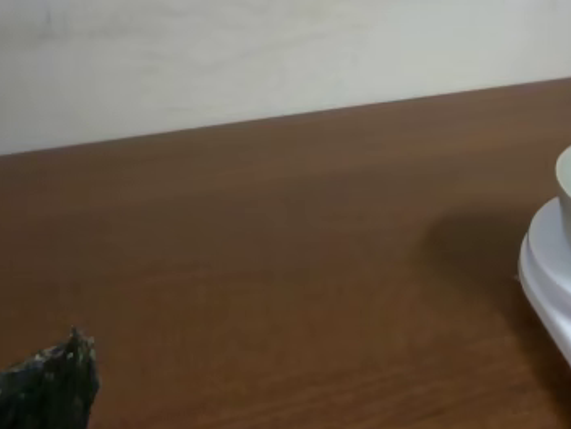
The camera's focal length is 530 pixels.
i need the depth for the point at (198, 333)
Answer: Roughly 0.348 metres from the viewpoint.
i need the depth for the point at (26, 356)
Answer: Roughly 0.353 metres from the viewpoint.
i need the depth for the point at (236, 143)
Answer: Roughly 0.579 metres from the viewpoint.
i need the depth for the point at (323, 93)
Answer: Roughly 0.618 metres from the viewpoint.
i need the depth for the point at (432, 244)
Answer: Roughly 0.389 metres from the viewpoint.
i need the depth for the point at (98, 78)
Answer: Roughly 0.589 metres from the viewpoint.
